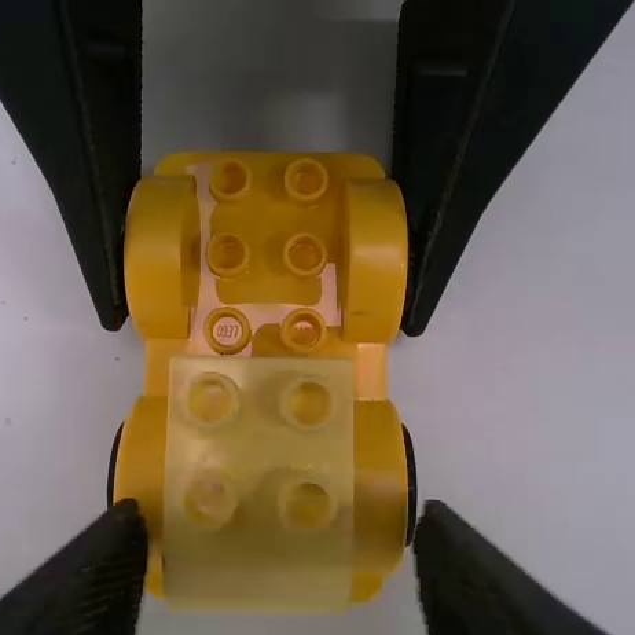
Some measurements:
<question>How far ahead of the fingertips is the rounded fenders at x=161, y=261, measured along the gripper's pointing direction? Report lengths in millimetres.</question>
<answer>27 mm</answer>
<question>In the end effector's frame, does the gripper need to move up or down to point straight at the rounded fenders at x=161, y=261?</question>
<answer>up</answer>
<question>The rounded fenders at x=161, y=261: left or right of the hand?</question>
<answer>left</answer>
